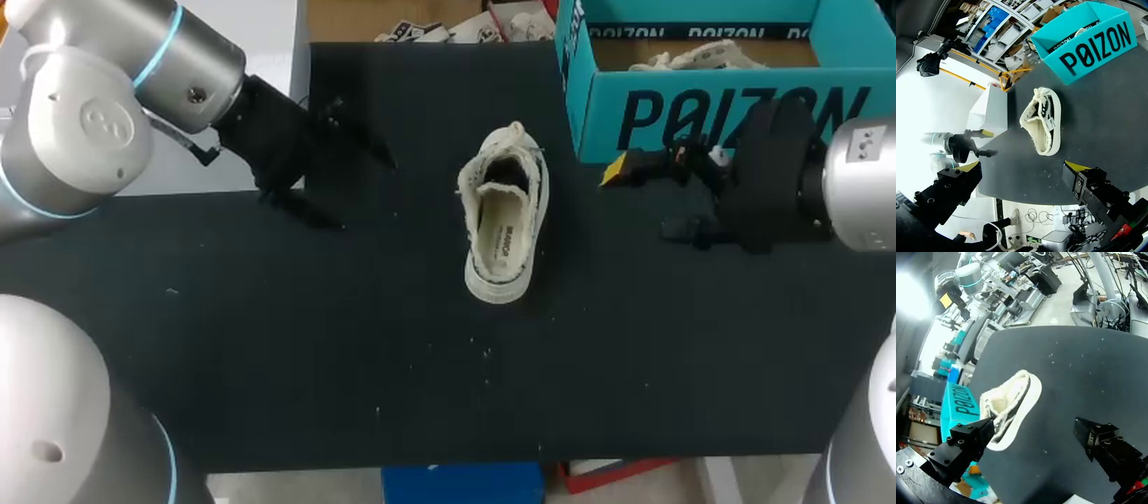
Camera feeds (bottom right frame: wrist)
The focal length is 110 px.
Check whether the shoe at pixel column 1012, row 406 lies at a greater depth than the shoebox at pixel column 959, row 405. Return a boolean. False
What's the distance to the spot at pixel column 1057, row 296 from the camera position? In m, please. ~1.483 meters.
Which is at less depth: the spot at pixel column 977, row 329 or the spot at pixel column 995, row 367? The spot at pixel column 995, row 367.
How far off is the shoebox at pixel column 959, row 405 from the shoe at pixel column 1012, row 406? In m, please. ~0.305 meters.
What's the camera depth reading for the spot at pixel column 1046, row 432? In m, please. ~0.224 meters.
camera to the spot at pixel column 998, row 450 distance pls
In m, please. ~0.288 meters.
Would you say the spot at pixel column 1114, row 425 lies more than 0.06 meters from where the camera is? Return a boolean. True
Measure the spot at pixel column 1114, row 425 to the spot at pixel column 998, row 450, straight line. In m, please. ~0.317 meters.
